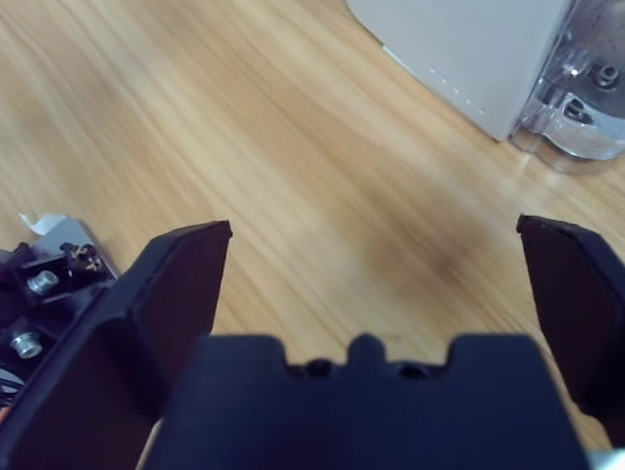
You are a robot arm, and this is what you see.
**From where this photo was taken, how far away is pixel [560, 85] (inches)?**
Somewhere near 8.0 in.

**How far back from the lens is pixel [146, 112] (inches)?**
Roughly 13.8 in from the viewpoint.

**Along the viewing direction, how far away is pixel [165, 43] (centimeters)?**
36.9 cm.

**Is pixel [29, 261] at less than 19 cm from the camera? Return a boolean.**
false

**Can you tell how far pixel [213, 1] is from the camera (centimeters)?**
About 37.1 cm.

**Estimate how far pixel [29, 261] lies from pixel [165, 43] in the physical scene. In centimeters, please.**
About 21.0 cm, straight-line.

